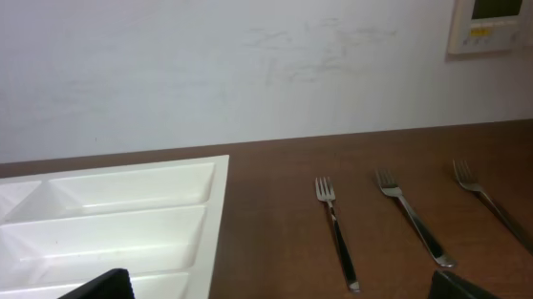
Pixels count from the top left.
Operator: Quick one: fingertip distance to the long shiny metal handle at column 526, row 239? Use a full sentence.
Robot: The gap from the gripper tips to the long shiny metal handle at column 526, row 239 is around 370mm.
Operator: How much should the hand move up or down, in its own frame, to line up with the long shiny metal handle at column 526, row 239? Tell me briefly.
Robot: Move 138mm down.
